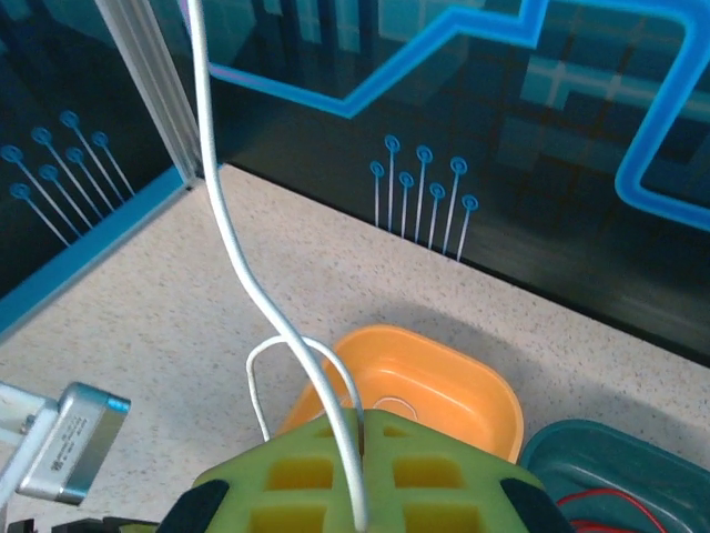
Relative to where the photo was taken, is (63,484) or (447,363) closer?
(63,484)

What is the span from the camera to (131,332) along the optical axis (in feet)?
1.534

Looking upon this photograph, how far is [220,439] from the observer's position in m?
0.393

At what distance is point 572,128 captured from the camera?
0.334 meters

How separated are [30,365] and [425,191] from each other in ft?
1.489

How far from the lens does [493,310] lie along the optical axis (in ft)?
1.510

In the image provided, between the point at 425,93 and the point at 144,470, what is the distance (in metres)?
0.415

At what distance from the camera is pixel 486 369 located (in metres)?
0.349

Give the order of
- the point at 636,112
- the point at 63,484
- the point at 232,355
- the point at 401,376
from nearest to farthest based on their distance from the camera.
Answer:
the point at 63,484, the point at 636,112, the point at 401,376, the point at 232,355

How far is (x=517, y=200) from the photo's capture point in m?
0.408

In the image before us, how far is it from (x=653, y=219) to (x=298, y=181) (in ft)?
1.307

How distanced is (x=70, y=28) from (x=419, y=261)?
18.24 inches

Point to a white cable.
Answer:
(224, 210)

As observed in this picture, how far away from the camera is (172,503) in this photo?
36.2 centimetres

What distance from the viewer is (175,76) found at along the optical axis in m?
0.562

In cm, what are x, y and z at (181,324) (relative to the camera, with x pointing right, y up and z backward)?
(-19.1, -5.8, -47.1)

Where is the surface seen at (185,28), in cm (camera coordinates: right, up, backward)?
(-19.6, 27.9, -49.5)

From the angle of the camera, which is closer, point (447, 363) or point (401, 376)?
point (447, 363)
